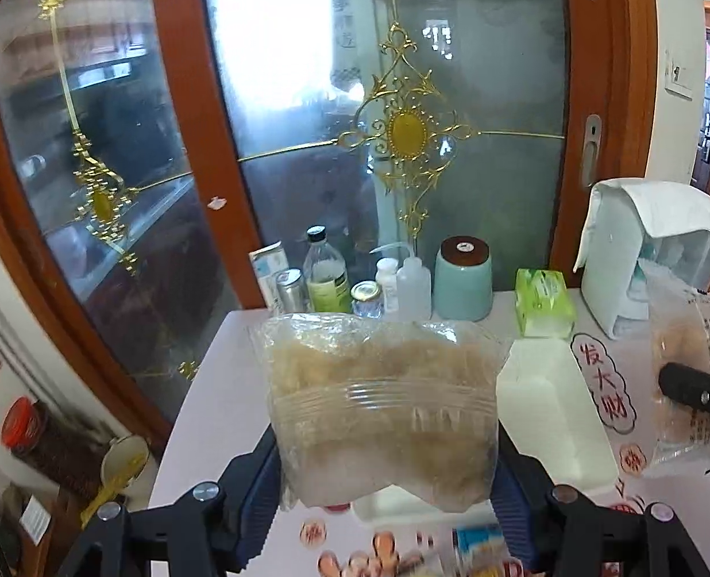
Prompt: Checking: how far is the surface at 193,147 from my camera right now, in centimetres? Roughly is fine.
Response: about 56 centimetres

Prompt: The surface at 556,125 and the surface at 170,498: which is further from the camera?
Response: the surface at 556,125

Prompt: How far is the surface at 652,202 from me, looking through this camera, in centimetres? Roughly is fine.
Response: about 39 centimetres

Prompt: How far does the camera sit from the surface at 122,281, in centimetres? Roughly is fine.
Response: about 82 centimetres

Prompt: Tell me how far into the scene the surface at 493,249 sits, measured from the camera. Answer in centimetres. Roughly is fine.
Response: about 69 centimetres

